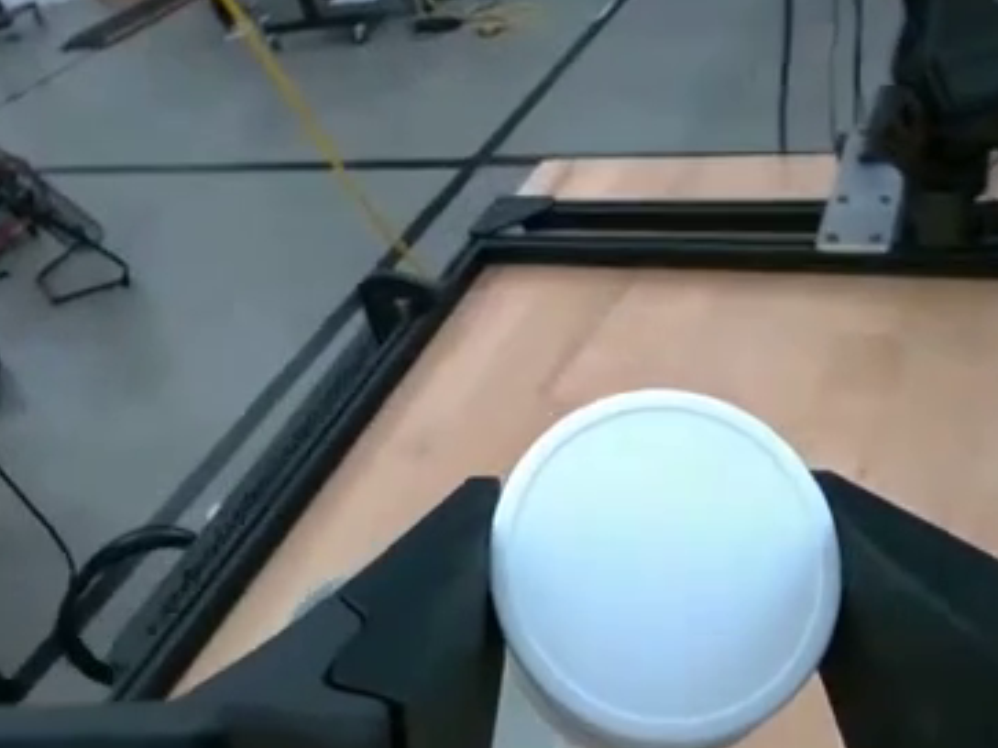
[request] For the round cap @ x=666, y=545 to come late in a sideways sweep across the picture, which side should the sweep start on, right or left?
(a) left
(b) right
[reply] a
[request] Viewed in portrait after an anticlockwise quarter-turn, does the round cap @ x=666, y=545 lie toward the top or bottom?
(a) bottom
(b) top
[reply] b
